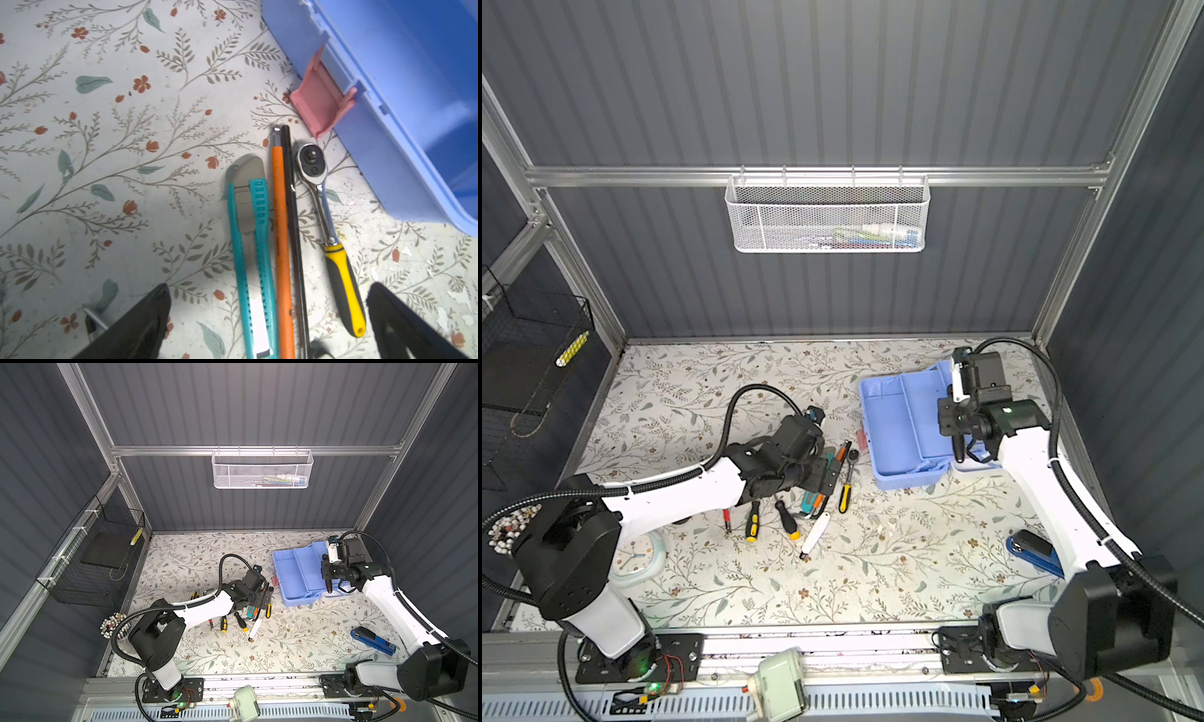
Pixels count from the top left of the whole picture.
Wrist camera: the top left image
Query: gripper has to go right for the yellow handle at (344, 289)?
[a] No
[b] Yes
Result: b
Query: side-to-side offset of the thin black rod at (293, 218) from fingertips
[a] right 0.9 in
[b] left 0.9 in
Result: a
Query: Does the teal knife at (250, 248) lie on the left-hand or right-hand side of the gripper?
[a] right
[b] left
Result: b
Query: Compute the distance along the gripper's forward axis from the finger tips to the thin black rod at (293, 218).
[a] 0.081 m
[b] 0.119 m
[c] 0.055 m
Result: a
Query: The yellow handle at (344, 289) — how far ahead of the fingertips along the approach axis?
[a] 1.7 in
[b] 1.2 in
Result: a
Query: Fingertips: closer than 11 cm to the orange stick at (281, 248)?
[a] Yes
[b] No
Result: a
